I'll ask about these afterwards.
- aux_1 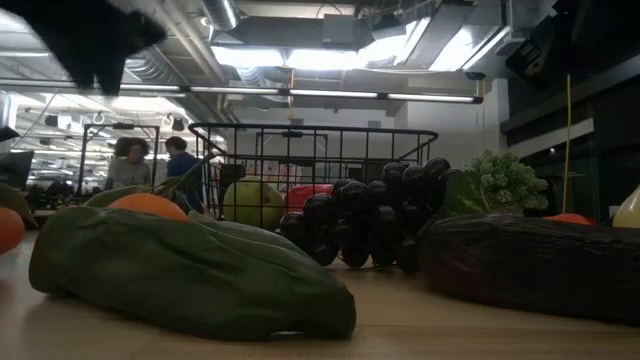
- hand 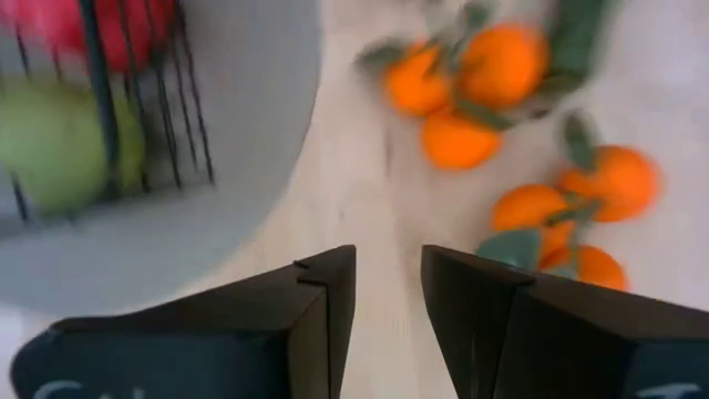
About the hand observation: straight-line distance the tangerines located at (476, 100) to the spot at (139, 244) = 246 mm.
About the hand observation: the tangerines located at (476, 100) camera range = 210 mm.
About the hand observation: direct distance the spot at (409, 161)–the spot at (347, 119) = 52 mm.
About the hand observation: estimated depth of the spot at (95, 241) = 256 mm.
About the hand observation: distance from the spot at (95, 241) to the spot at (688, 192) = 402 mm.
